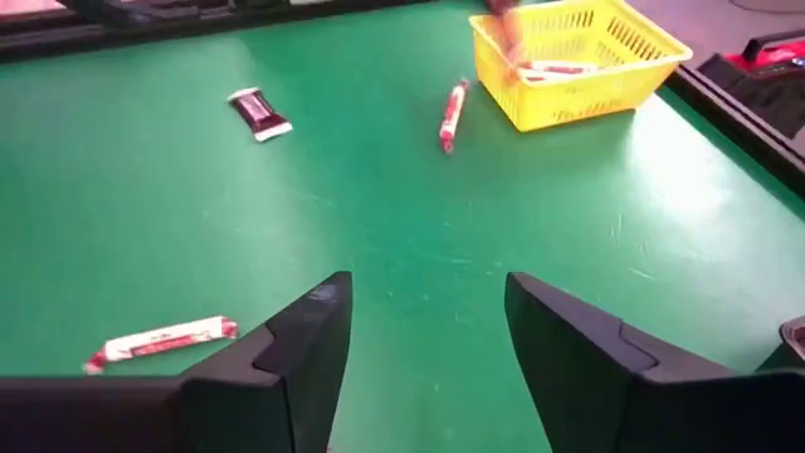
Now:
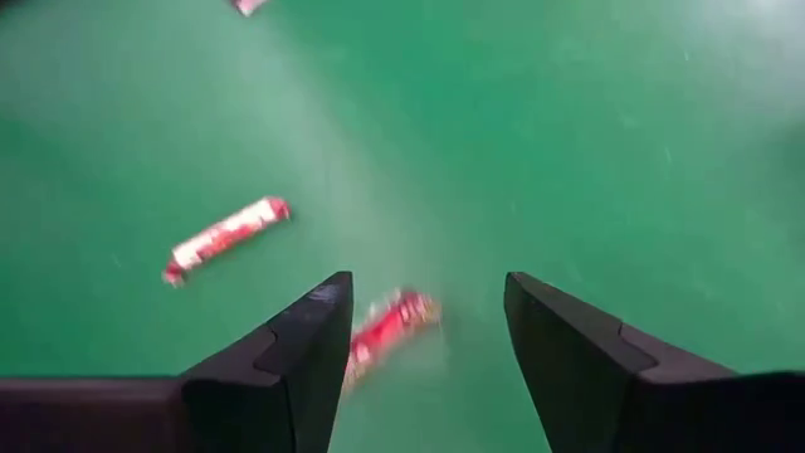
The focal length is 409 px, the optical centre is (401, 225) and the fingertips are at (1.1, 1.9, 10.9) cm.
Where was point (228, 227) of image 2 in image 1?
[171, 333]
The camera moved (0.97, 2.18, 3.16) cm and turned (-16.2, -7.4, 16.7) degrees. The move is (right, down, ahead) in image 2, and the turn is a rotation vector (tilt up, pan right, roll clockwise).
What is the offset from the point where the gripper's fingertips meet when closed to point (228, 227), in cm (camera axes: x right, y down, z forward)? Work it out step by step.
Match in image 1: (171, 333)
Lens distortion: small
With the camera's turn undone = (171, 333) rotated by (16.2, 7.4, -16.7) degrees = (265, 261)
Disparity in x = 265 - 228 = 37 px
Pixels from centre = 265 - 401 = -136 px
Depth = (focal length · move right - pixels from centre · move ahead) / disparity = (409 · 0.97 - (-136) · 3.16) / 37 = (396.73 - (-429.76)) / 37 = 826.49 / 37 = 22.3 cm
Right of the camera = (x - centre x) · depth / focal length = (228 - 401) · 22.3 / 409 = -9.4 cm
Down from the camera = (y - centre y) · depth / focal length = (227 - 225) · 22.3 / 409 = 0.1 cm
Offset = (right, down, depth) - fingertips = (-9.4, 0.1, 22.3) - (1.1, 1.9, 10.9) = (-10.5, -1.8, 11.4) cm
Is that point where the fingertips would close? no
